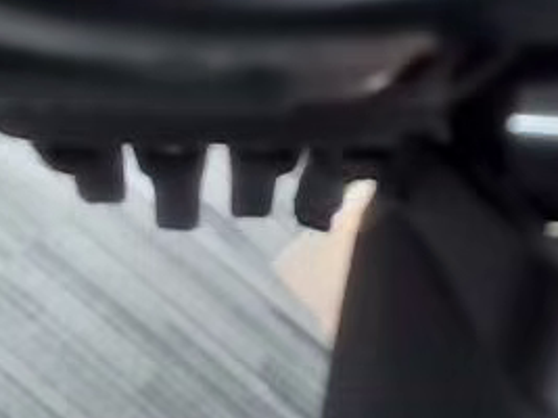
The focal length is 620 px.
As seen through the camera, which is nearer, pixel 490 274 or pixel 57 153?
pixel 490 274

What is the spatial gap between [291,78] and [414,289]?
0.022 meters

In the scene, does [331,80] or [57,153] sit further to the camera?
[57,153]

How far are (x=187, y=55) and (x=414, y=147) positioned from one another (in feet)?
0.089

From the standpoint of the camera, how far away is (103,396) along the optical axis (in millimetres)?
486

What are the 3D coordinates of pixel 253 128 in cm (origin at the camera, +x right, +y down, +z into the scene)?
(-0.3, -0.8, 6.3)

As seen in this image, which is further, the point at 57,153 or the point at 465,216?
the point at 57,153

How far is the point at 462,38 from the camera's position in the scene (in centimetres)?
5.3

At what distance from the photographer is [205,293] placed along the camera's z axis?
21.60 inches

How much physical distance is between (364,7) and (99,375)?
1.614 ft

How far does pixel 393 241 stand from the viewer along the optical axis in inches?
2.47

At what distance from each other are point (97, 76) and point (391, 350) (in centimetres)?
3.6

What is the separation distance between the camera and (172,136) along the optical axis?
67 millimetres

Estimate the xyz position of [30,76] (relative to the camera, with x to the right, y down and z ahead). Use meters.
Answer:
(-0.020, -0.011, 0.050)

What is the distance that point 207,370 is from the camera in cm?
52.3

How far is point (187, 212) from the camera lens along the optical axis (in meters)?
0.136

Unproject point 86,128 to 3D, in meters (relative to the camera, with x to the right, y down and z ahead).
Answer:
(-0.019, -0.008, 0.061)

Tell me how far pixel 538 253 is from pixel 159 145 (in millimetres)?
48

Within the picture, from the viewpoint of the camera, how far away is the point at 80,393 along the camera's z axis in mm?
481

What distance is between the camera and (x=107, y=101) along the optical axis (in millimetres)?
53

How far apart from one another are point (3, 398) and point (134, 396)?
0.101m
